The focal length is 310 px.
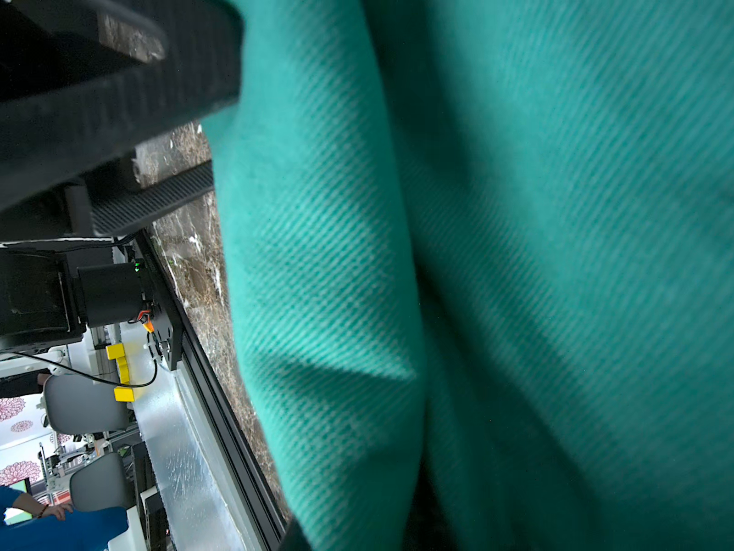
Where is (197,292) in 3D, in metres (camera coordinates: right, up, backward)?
(-0.146, -0.014, -0.262)

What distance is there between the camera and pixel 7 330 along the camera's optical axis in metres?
0.257

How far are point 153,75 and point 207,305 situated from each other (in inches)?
8.83

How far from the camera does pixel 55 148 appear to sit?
1.99 inches

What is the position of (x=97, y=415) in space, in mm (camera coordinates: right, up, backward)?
(-992, -480, -1107)

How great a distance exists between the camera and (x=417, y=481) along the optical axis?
65 mm

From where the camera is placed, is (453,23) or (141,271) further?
(141,271)

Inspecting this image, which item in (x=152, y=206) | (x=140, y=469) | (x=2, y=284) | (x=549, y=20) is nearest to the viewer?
(x=549, y=20)

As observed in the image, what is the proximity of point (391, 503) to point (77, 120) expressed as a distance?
8.4 centimetres

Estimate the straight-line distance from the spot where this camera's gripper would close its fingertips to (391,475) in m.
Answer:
0.040

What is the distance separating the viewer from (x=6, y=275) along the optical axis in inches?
10.29

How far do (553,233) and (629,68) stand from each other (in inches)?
0.90

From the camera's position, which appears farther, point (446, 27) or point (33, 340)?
point (33, 340)

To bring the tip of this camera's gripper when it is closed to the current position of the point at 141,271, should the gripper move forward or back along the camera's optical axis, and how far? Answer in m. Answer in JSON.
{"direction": "forward", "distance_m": 0.246}

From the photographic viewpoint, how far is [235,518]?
0.826 feet

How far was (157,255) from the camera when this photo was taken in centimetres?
33.8

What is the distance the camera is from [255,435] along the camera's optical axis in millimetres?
212

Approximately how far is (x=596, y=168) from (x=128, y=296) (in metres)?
0.414

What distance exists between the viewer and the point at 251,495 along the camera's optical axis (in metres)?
0.226

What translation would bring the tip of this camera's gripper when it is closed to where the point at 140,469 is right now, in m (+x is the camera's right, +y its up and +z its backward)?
(-0.471, -0.324, -0.531)

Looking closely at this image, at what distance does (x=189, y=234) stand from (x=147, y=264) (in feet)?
0.450

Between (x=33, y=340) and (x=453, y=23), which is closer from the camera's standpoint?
(x=453, y=23)

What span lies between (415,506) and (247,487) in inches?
8.62

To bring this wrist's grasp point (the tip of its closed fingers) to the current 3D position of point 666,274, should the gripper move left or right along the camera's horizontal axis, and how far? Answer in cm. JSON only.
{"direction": "right", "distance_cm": 4.6}

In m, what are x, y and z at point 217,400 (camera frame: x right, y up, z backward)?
(-0.128, -0.100, -0.260)

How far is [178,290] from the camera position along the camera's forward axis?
0.980 feet

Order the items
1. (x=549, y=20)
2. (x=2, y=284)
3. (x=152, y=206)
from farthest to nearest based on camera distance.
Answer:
(x=2, y=284)
(x=152, y=206)
(x=549, y=20)
